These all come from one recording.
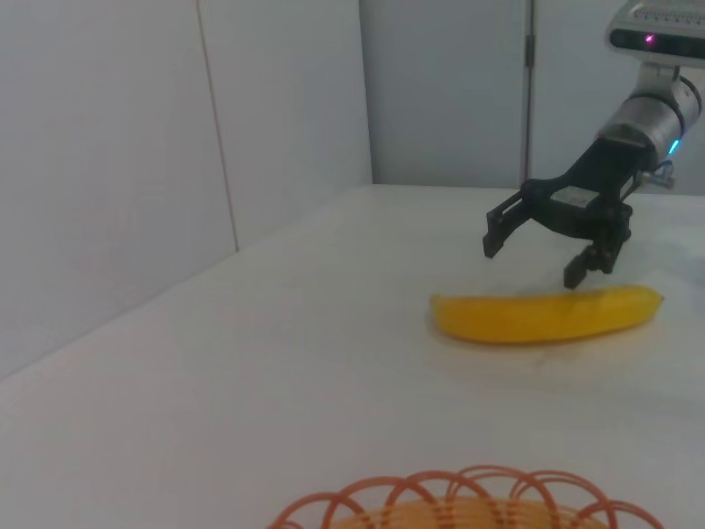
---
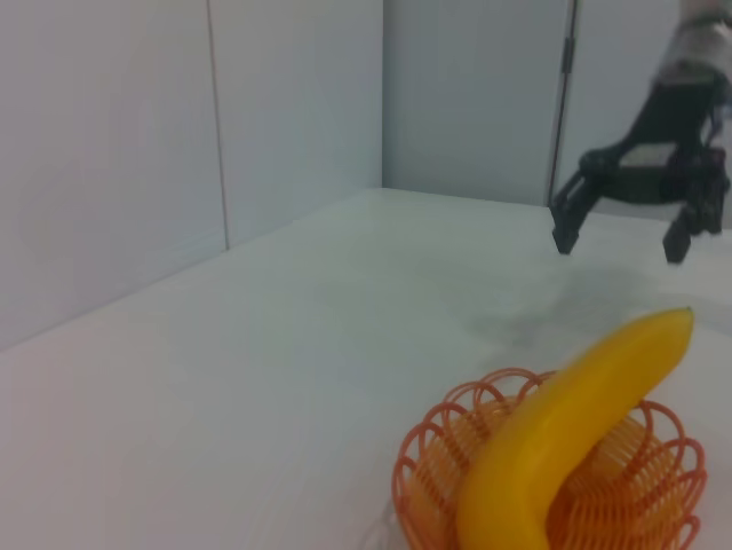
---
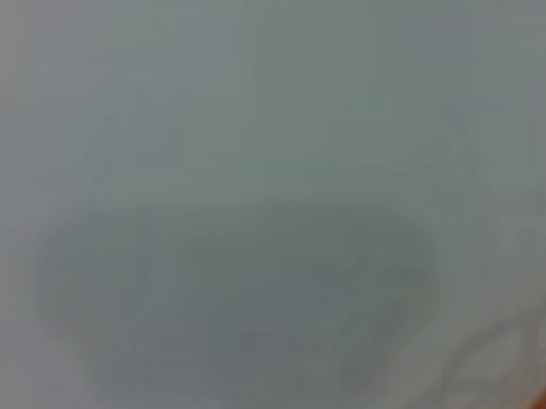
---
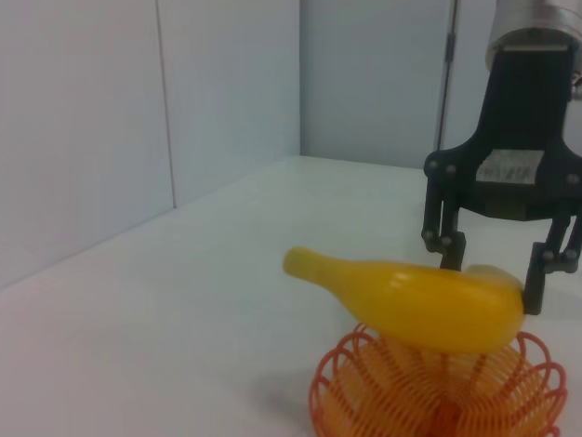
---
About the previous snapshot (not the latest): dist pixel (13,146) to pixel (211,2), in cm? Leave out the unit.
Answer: 8.2
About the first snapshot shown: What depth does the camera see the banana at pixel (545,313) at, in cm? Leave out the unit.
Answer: 52.8
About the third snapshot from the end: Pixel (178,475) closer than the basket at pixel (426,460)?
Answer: no
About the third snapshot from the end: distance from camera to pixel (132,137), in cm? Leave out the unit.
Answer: 60.1
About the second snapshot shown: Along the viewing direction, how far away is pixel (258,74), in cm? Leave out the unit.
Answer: 74.6
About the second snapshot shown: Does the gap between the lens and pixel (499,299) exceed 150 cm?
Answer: no
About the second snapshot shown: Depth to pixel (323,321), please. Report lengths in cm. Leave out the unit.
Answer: 59.0
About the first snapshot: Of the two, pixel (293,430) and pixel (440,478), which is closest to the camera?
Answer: pixel (440,478)
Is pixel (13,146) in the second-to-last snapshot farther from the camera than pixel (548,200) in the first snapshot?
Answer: no
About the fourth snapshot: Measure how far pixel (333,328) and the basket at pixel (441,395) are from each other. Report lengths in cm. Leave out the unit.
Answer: 12.7
